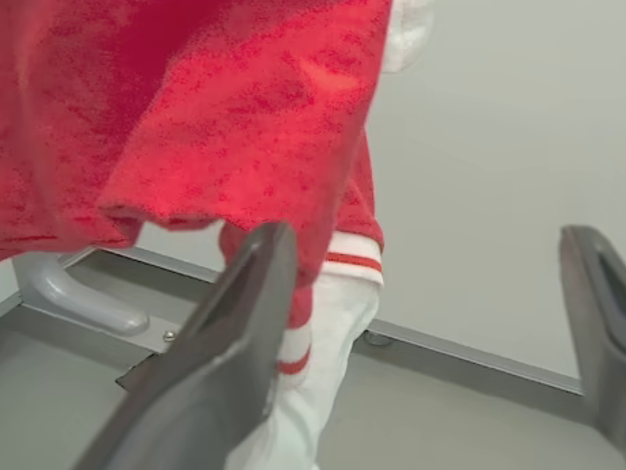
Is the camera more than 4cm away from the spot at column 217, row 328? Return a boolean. True
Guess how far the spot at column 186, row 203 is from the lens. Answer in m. 0.14m.
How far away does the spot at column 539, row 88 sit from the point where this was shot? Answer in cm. 60cm.
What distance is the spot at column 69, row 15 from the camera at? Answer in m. 0.15m.
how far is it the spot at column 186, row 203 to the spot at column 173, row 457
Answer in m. 0.07m.
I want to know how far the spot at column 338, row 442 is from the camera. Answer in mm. 755mm.
